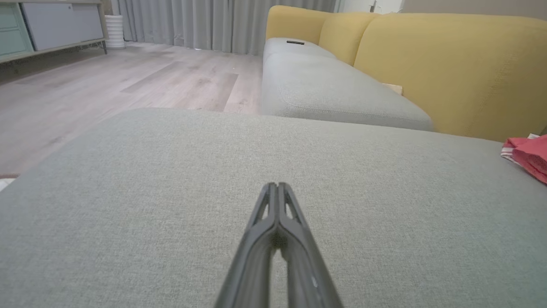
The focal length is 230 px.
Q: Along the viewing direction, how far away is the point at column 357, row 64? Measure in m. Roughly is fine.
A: Roughly 1.61 metres from the viewpoint.
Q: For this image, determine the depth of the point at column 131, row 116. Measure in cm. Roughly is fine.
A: Depth: 44 centimetres.
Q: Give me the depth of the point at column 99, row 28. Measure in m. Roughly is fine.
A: Close to 2.39 metres.
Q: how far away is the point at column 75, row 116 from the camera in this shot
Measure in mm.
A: 1185 millimetres.
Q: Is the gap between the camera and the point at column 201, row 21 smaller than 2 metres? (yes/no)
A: No.
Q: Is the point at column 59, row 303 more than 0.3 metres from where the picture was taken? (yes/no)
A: No.
